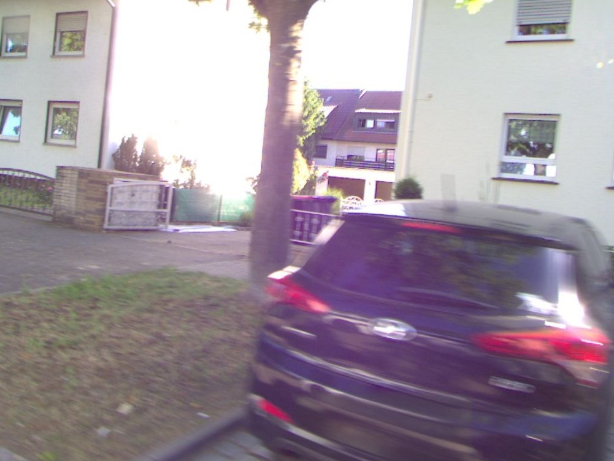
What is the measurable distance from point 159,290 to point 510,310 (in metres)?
4.76

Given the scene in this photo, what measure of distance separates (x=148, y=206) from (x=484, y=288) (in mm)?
10948

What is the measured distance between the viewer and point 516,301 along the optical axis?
8.64 ft

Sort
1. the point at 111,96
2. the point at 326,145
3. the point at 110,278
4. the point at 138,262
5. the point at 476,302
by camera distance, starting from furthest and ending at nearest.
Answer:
1. the point at 326,145
2. the point at 111,96
3. the point at 138,262
4. the point at 110,278
5. the point at 476,302

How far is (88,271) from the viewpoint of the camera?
7.81 metres

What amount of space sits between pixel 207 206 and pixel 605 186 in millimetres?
9196

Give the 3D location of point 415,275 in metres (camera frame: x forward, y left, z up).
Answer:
(2.79, -0.49, -0.20)

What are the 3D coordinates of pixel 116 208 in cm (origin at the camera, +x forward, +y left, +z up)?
(1199, 384, 43)

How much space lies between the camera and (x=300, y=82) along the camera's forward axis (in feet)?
19.3

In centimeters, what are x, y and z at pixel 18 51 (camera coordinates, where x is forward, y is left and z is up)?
(2194, 1078, 643)

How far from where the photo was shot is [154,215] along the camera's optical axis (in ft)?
42.6

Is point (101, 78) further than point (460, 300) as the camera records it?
Yes

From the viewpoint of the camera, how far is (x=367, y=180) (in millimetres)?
33261

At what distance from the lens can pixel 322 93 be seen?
65711 mm

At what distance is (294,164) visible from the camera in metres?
5.95

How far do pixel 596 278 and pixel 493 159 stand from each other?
9.93 m

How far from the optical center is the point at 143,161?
18.1 m

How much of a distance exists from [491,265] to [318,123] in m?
56.9

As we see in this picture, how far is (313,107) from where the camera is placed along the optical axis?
185 ft

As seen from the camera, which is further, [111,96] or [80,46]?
[80,46]

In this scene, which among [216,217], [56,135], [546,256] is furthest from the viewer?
[56,135]

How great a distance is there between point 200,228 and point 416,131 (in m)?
5.77

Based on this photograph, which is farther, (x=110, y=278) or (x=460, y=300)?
(x=110, y=278)
